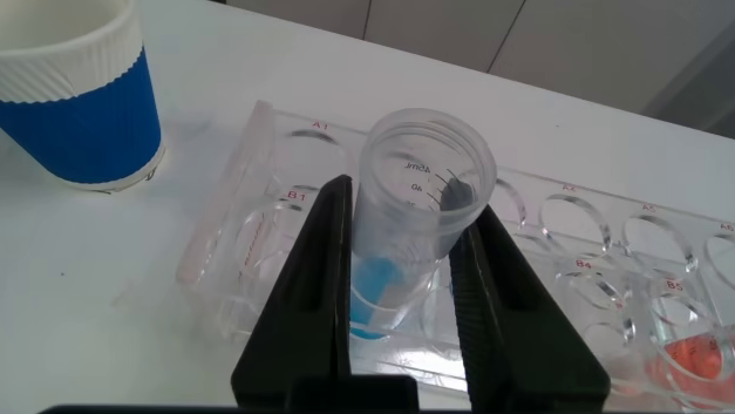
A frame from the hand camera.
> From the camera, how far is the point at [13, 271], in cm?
17.2 centimeters, roughly.
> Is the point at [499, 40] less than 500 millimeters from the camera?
no
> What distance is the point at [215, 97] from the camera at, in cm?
The depth is 25.2 centimeters.
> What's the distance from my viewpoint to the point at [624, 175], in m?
It's about 0.282 meters away.
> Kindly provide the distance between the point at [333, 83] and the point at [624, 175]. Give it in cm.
Roughly 22.6 centimeters in a straight line.
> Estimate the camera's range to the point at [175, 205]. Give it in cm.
Its depth is about 20.4 centimeters.
